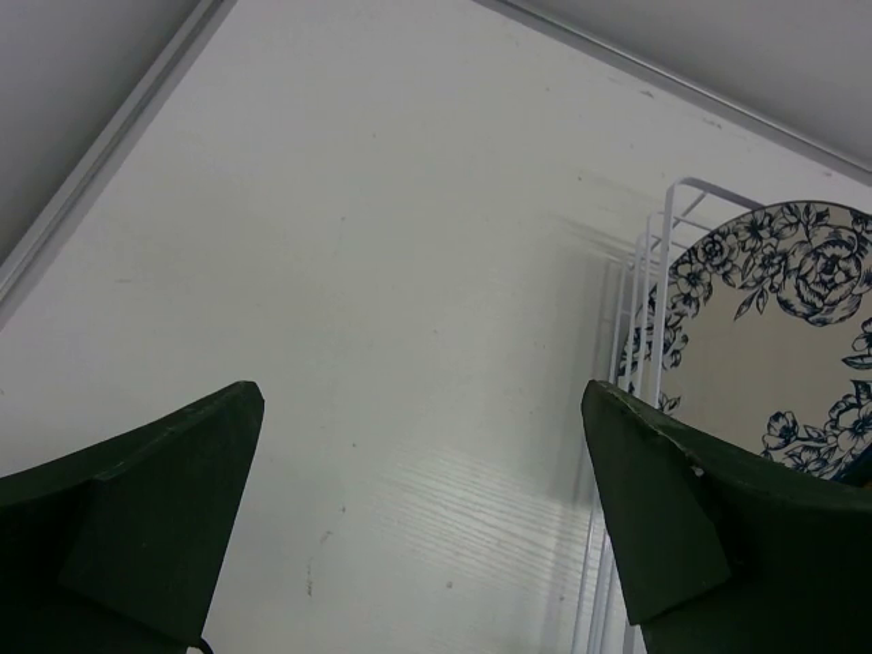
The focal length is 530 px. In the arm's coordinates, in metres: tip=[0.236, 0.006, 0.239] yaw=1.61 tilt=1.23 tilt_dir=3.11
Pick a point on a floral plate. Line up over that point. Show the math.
Floral plate: pixel (767, 341)
Where the gripper would land: (359, 472)
Error right in the image ≈ 0.245 m
Error up in the image ≈ 0.073 m
Image right, in the arm's axes = (cos(yaw), sin(yaw)) = (cos(1.61), sin(1.61)) = (-0.039, 0.999)
Image up, in the arm's axes = (-sin(yaw), cos(yaw)) = (-0.999, -0.039)
Move = error right * image right + error up * image up = 0.245 * (-0.039, 0.999) + 0.073 * (-0.999, -0.039) = (-0.082, 0.242) m
Target = tip + move = (0.236, 0.006) + (-0.082, 0.242) = (0.154, 0.248) m
Length of the move = sqrt((-0.082)^2 + 0.242^2) = 0.256 m
Lined up before moving (within 0.02 m)? 0.256 >= 0.02, so no
